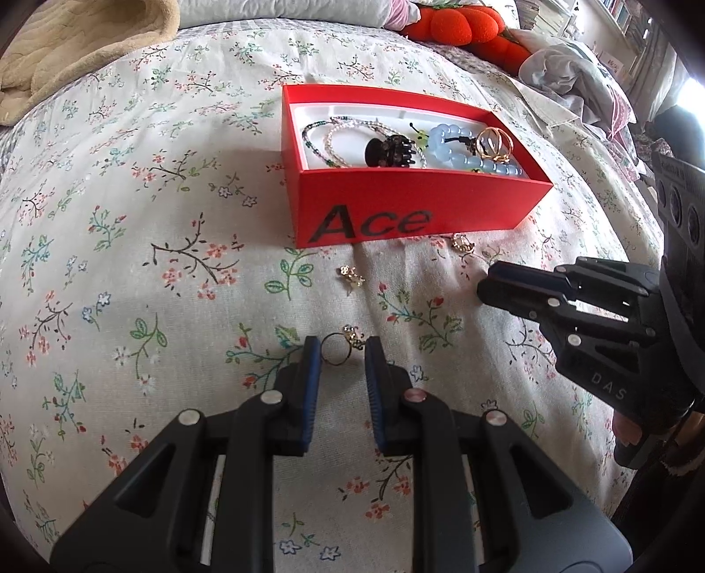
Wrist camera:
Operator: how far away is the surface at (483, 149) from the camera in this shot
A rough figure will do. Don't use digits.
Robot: sixteen centimetres
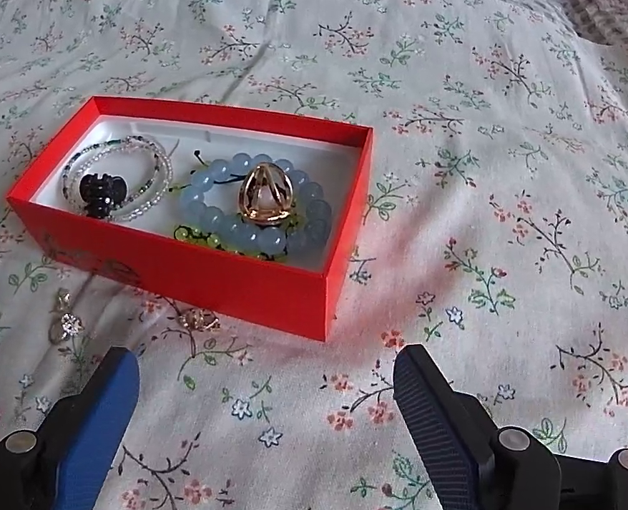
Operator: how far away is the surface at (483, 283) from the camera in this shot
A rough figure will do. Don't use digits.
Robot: twenty-two centimetres
